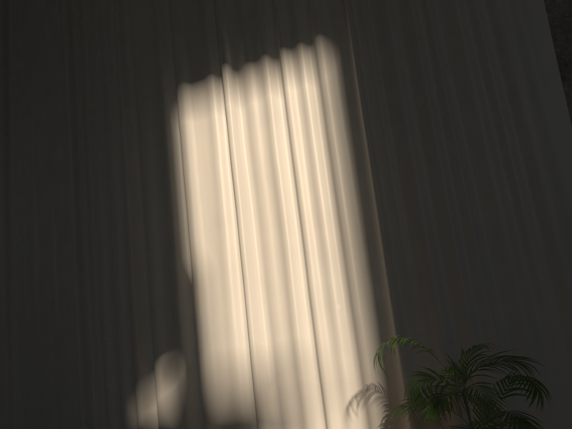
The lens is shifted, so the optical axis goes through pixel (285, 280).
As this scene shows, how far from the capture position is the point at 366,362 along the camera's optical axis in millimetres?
4264

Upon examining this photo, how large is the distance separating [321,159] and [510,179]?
5.48ft

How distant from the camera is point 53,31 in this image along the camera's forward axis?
6233 mm

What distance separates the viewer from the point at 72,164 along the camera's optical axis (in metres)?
5.81

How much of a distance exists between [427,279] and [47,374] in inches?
172

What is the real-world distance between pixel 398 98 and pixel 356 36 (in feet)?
2.57

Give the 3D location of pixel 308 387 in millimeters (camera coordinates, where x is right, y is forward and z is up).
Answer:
(206, 4472, -975)

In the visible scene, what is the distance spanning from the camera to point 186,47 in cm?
541

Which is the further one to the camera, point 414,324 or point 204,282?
point 204,282

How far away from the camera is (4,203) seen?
244 inches

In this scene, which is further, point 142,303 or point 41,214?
point 41,214

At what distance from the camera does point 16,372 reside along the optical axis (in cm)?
592

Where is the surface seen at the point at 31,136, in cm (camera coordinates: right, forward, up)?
(-322, 620, 182)

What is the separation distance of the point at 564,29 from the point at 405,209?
1983 mm

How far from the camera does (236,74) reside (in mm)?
5179

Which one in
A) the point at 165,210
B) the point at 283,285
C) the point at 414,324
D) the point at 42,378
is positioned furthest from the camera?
the point at 42,378

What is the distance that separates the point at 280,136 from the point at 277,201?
0.68 m

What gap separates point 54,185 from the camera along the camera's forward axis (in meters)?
5.94

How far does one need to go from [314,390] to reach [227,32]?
3810 mm

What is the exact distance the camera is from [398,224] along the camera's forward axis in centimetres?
433

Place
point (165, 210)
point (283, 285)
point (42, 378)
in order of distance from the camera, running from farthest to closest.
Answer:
point (42, 378), point (165, 210), point (283, 285)

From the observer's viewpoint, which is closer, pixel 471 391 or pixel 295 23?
pixel 471 391

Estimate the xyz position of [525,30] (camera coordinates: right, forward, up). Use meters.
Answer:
(2.01, 4.12, 2.10)
